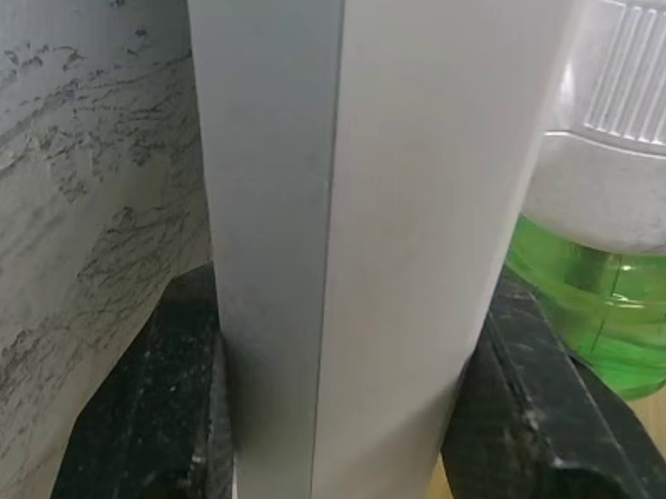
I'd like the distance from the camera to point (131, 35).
79 mm.
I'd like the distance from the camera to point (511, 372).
66 mm.
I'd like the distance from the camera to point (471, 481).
72 mm.
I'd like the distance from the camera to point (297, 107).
54 mm.
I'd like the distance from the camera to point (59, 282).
82 mm.
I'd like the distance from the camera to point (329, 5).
50 mm.
